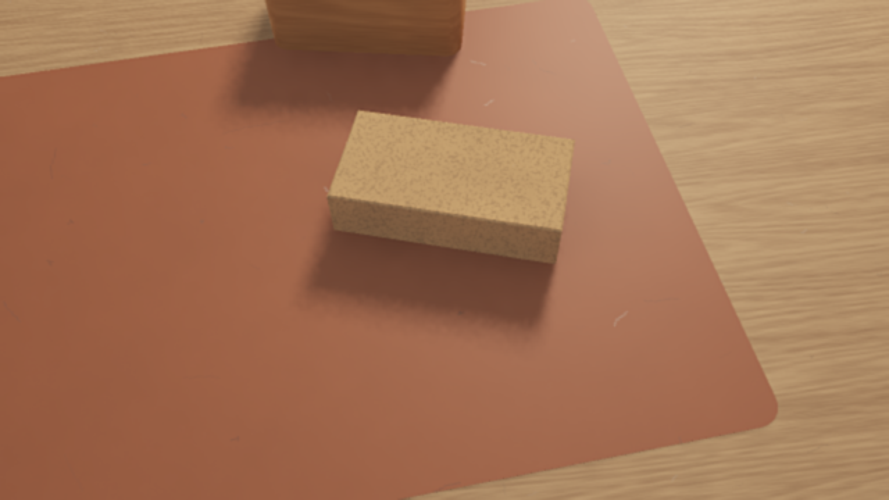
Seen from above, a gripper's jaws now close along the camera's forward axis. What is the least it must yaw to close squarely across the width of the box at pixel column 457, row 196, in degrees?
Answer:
approximately 11 degrees
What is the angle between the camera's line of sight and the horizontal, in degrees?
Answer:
approximately 56 degrees
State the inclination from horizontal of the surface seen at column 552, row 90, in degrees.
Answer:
approximately 0 degrees
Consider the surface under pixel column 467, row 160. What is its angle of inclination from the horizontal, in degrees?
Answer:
approximately 0 degrees
